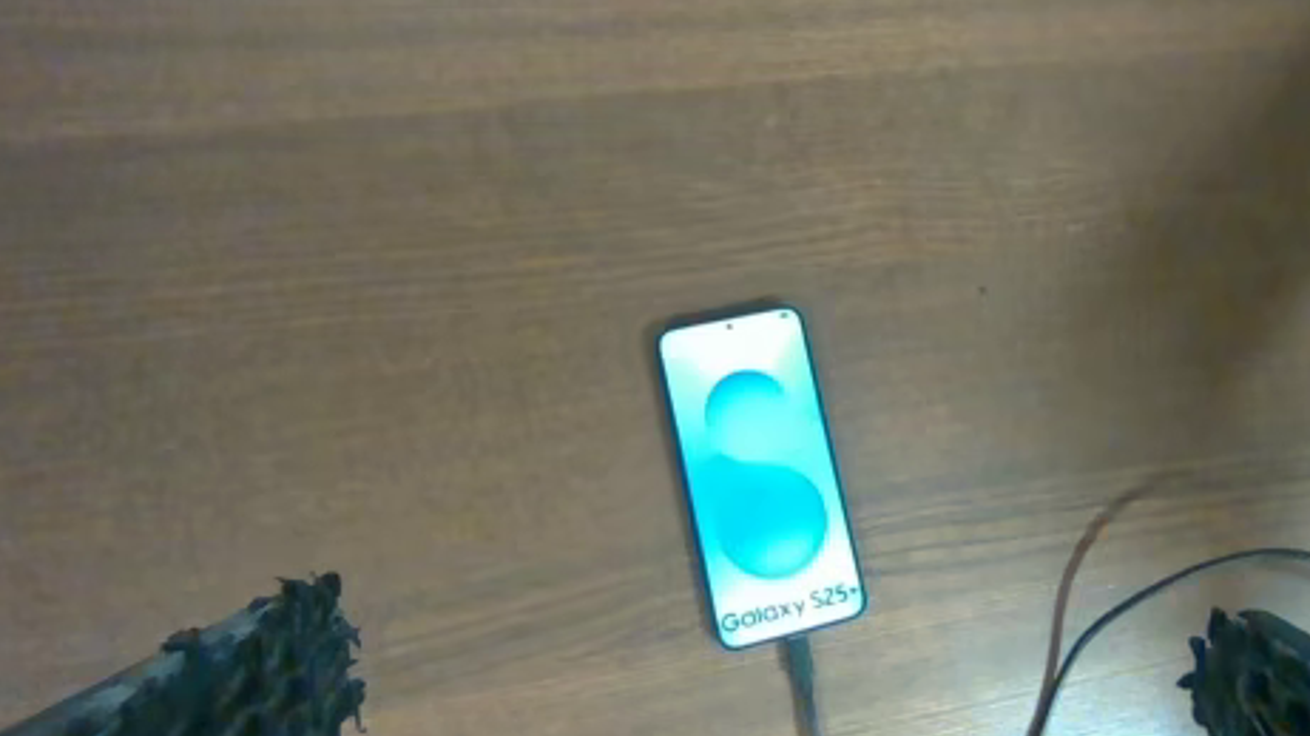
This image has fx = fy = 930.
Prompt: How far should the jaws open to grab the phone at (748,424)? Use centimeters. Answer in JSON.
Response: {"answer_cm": 7.5}

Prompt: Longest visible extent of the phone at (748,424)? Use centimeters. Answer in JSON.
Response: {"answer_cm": 15.9}

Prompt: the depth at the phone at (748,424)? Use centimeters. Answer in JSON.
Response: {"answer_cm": 45.9}

